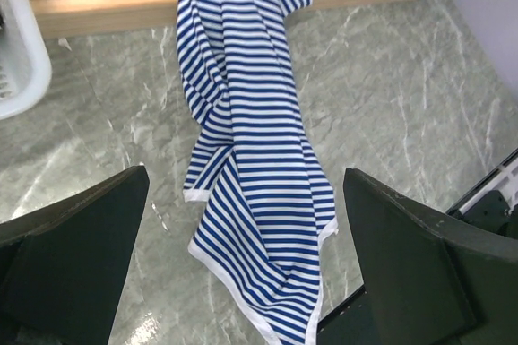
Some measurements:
- Say how far the tool tip is from the striped cloth seen at (269, 218).
- 9.0 inches
- how much to nudge the hand left or right for the white basket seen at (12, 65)
- Left by 9.7 inches
- Along the gripper's pointing direction, how far is the fingertip plane from the white basket?
- 7.5 inches
